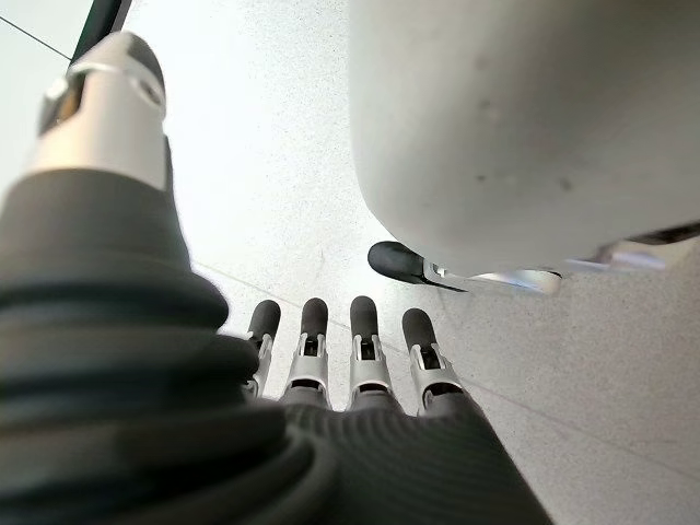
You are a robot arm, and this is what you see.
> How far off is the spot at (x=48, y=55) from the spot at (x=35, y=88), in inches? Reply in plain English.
The actual distance between the spot at (x=35, y=88) and the spot at (x=48, y=55) is close to 2.4in.
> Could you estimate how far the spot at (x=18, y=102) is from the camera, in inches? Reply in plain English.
Looking through the camera, the spot at (x=18, y=102) is about 21.2in away.
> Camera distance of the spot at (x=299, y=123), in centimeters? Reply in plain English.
From the viewpoint of this photo, the spot at (x=299, y=123) is 58.2cm away.
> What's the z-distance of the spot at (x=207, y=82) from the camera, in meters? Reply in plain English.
The spot at (x=207, y=82) sits 0.606m from the camera.
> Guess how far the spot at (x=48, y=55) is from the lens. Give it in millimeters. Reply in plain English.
Measured from the camera, the spot at (x=48, y=55) is 546mm away.
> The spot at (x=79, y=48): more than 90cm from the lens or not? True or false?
False.
